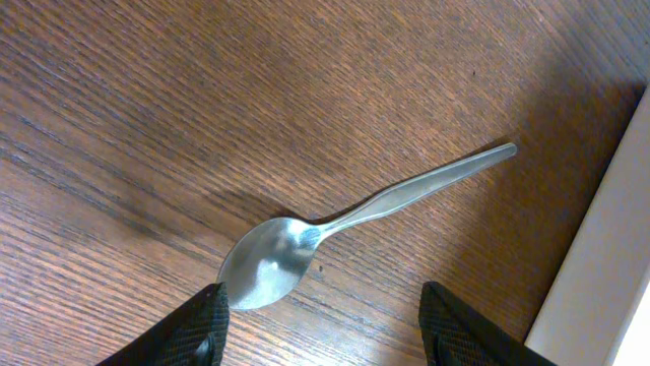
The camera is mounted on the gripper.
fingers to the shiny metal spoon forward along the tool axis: 2.6 cm
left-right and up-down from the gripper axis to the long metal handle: Right by 3.3 cm, up by 0.7 cm
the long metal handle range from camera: 13.8 cm
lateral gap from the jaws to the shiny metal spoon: Left by 2.1 cm
